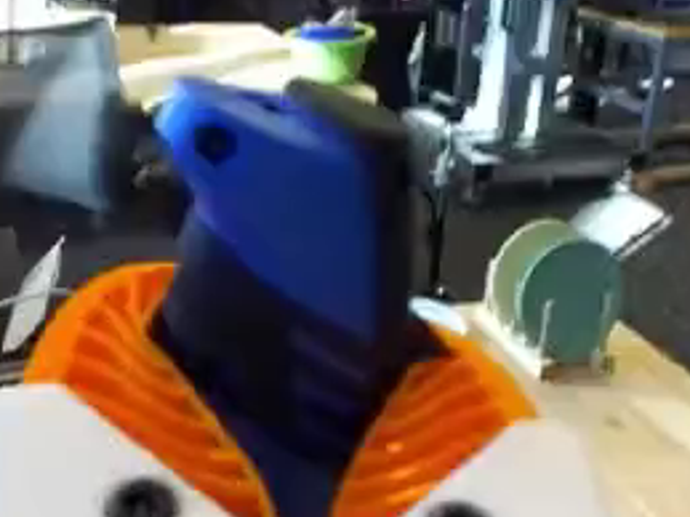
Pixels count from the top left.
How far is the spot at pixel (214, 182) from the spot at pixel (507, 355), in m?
0.83m
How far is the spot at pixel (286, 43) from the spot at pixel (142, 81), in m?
0.53m
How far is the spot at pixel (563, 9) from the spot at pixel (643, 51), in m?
0.91m
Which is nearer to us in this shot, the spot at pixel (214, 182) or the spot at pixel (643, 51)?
the spot at pixel (214, 182)
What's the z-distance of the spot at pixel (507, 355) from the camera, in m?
0.97m
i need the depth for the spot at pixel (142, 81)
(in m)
2.16m
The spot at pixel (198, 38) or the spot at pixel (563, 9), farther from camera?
the spot at pixel (563, 9)
